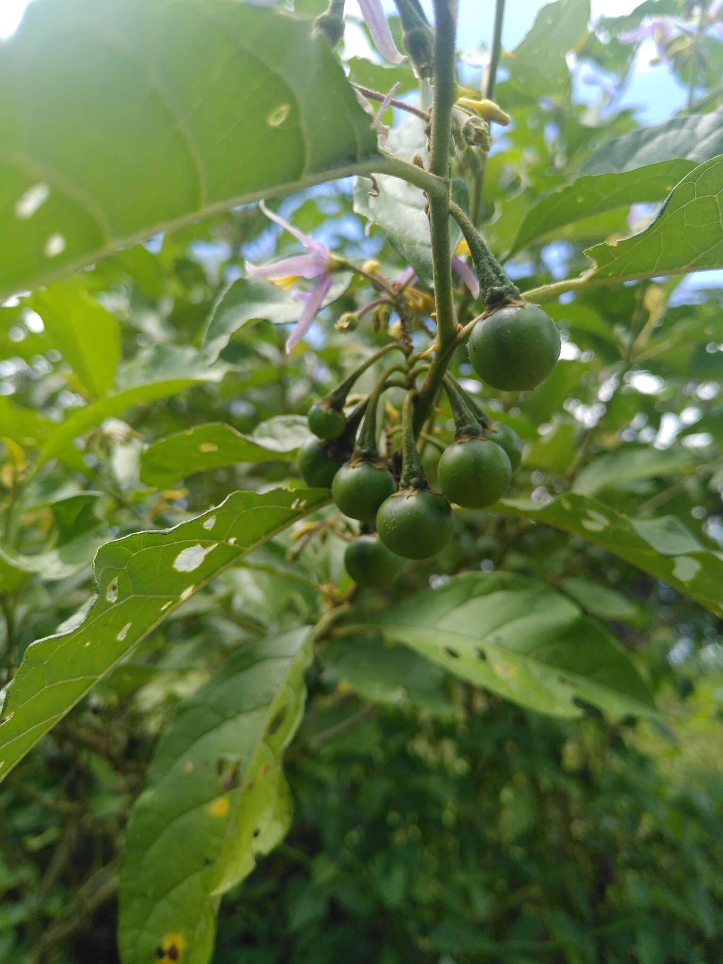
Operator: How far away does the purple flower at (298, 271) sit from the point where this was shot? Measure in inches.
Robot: I'd estimate 5.3 inches.
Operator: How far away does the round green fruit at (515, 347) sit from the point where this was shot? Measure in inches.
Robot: I'd estimate 3.5 inches.
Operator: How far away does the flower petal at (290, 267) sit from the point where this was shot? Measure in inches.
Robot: I'd estimate 5.3 inches.
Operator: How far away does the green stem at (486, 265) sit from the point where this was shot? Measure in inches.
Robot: I'd estimate 3.7 inches.
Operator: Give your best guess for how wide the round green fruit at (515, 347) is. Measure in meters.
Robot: 0.012 meters
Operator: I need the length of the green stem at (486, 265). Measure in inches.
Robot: close to 0.6 inches
